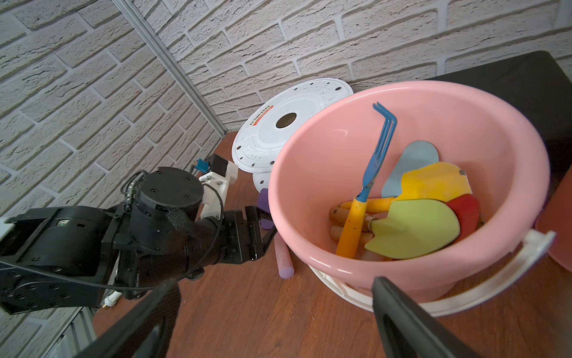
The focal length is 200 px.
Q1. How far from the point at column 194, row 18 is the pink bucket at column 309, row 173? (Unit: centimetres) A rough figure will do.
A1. 60 centimeters

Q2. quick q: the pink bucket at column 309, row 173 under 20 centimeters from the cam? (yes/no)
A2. No

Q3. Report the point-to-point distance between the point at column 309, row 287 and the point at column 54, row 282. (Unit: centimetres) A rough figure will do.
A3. 29 centimeters

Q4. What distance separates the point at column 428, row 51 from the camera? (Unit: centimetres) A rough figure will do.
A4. 40 centimeters

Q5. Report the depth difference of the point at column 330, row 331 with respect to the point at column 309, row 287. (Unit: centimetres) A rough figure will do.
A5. -5 centimeters

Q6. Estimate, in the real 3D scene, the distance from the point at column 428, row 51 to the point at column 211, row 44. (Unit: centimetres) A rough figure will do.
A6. 58 centimeters

